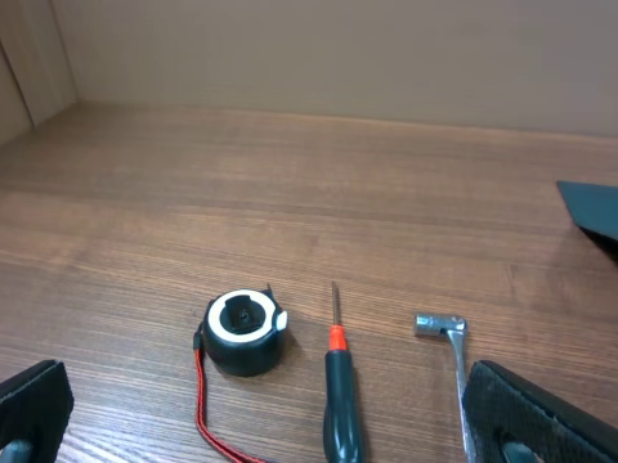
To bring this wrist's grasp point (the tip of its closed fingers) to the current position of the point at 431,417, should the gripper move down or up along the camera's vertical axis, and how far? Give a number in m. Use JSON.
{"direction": "down", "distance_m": 0.077}

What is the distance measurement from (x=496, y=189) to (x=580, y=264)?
4.75 inches

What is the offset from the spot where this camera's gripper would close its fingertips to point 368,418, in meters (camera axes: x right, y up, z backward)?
(0.045, -0.078, -0.158)

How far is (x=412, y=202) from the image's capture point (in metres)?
0.438

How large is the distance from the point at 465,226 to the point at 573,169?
0.612ft

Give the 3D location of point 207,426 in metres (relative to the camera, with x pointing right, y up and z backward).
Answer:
(-0.060, -0.116, -0.243)

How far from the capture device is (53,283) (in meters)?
0.334

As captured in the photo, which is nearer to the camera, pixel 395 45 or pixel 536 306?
pixel 536 306

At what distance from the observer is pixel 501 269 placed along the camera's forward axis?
36.0cm

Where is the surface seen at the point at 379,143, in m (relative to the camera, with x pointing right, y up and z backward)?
(0.089, 0.113, -0.546)

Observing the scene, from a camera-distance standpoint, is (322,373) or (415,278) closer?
(322,373)

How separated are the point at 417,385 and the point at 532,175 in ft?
1.051

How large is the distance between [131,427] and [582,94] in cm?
60.7

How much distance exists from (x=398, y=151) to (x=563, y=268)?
0.234m

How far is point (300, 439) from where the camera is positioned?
24.0 centimetres

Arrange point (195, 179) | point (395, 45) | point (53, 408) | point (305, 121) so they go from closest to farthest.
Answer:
point (53, 408) < point (195, 179) < point (395, 45) < point (305, 121)

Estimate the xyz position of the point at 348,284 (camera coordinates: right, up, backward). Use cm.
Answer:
(3.1, -4.3, -34.2)

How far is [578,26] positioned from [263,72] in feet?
1.260

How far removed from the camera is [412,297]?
1.088 ft

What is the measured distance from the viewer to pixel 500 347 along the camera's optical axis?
297 mm

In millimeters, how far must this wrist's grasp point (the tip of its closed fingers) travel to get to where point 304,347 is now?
202

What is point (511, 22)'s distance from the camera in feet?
1.670

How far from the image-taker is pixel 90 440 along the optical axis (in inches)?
9.13

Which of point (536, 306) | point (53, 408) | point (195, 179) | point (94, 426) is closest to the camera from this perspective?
point (53, 408)

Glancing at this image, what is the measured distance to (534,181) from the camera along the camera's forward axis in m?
0.472

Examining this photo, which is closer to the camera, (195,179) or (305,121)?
(195,179)

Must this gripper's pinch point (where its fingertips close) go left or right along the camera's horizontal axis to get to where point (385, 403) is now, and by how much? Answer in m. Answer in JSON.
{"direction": "right", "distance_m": 0.056}
